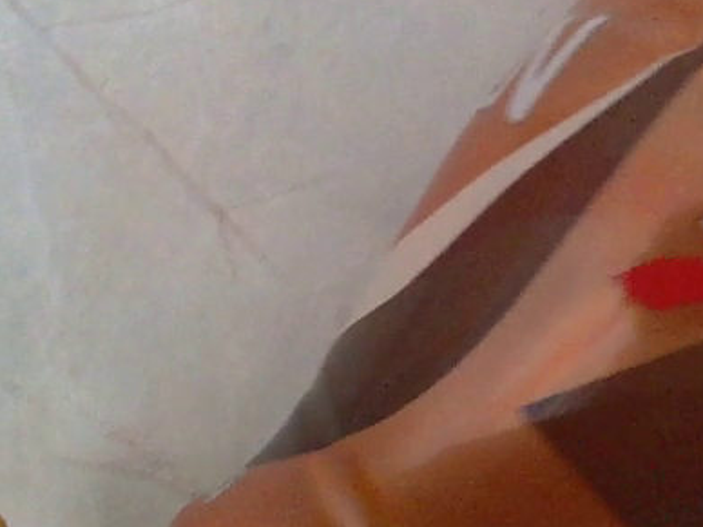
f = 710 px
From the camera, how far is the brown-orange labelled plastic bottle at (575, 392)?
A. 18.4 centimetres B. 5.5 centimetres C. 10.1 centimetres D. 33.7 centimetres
B. 5.5 centimetres
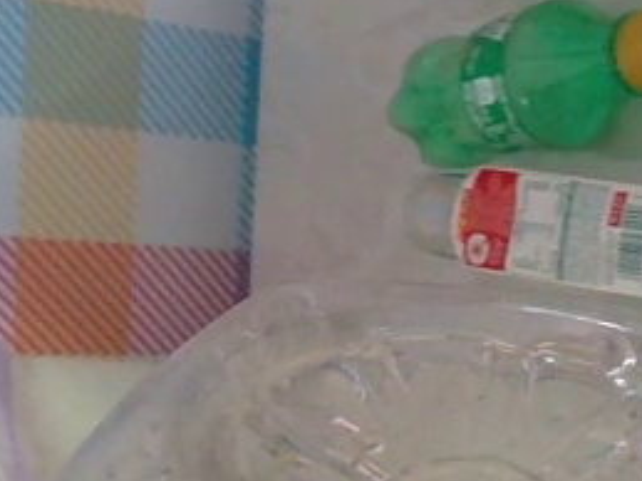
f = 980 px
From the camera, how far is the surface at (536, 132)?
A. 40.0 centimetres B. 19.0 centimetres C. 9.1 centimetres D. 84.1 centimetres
A. 40.0 centimetres
